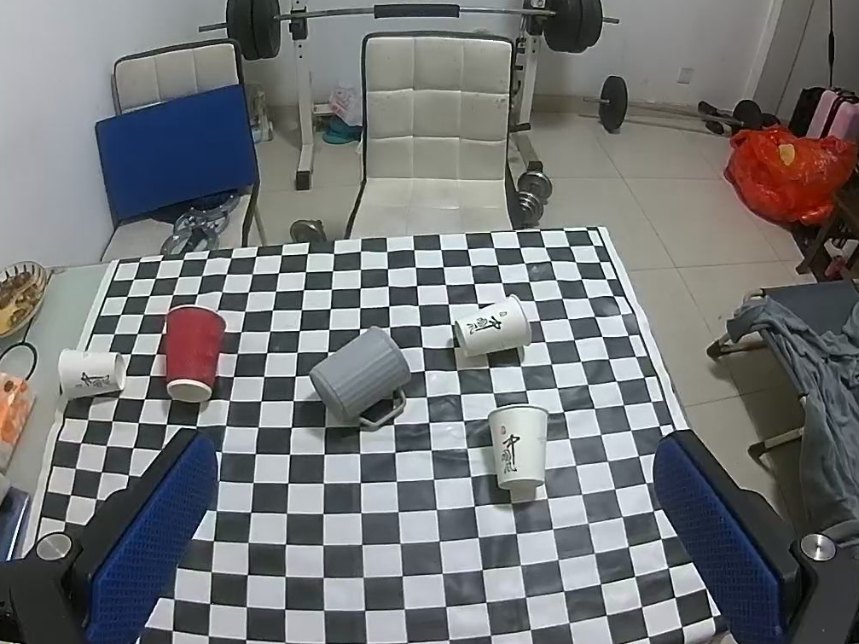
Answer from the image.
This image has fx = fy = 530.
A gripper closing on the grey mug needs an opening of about 11.5 cm.
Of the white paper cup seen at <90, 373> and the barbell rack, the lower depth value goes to the white paper cup.
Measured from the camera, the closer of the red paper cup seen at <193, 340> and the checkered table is the checkered table.
